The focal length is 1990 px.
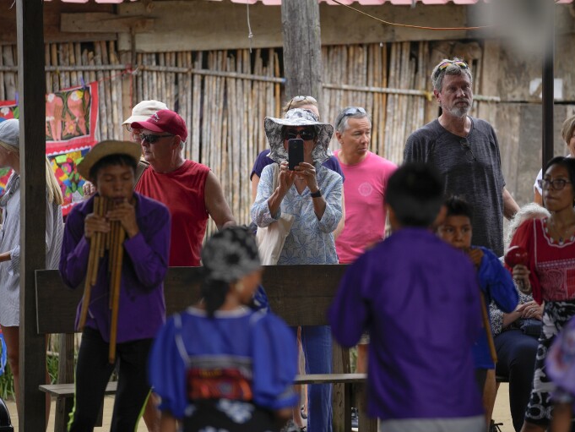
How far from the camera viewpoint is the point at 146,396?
31.8ft

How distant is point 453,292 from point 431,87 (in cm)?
1251

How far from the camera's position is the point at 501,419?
16148mm

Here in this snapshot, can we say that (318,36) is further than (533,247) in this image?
Yes

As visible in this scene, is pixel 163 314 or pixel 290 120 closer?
pixel 163 314

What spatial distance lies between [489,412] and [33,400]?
106 inches

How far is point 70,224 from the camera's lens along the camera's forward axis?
986 cm

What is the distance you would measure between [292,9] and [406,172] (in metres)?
8.05

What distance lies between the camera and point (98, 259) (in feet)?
31.2

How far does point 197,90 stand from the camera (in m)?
19.0

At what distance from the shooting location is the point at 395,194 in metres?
7.92

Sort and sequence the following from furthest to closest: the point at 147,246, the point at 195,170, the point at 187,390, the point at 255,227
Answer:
the point at 255,227
the point at 195,170
the point at 147,246
the point at 187,390

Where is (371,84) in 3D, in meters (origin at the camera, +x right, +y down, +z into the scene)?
(0.83, -1.31, 19.84)

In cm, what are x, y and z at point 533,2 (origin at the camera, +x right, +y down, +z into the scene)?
(150, -130, 1217)

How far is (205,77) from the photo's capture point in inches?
751

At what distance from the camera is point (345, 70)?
19716mm

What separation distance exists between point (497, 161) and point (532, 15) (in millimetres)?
1287

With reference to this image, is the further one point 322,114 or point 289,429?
point 322,114

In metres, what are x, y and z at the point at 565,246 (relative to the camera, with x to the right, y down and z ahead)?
(1.46, 0.16, 10.45)

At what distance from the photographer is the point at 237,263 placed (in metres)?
7.66

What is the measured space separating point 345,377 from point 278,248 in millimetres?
948

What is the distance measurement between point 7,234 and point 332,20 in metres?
6.31

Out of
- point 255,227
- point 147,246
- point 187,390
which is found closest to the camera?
point 187,390
